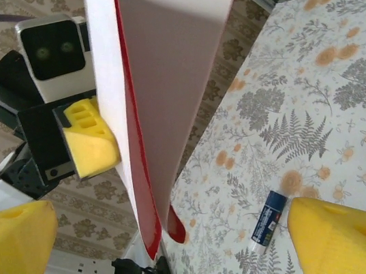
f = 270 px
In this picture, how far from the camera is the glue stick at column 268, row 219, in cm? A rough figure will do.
Roughly 41cm from the viewpoint.
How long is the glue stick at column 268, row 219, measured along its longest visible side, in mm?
Roughly 83mm.
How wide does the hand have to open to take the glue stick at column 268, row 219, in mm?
My estimate is 28mm.
